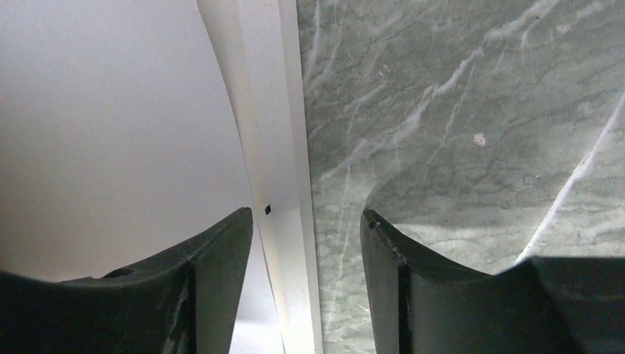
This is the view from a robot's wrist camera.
<question>Estimate how far from the lens the spot at (23, 229) is. [centimetres] Return JSON.</question>
<answer>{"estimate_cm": 24.8}</answer>
<question>Could you estimate how far the spot at (287, 85) is from the camera? [centimetres] Return JSON.</question>
<answer>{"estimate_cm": 12.9}</answer>
<question>Less than 10 centimeters between the lens and the spot at (379, 200)? Return JSON.</question>
<answer>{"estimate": false}</answer>
<question>How far is the spot at (287, 85) from the spot at (559, 112)? [centimetres] Return JSON.</question>
<answer>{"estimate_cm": 9.6}</answer>
<question>Who's farther from the camera here, the spot at (343, 151) or the spot at (463, 117)? Return JSON.</question>
<answer>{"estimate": "spot at (343, 151)"}</answer>
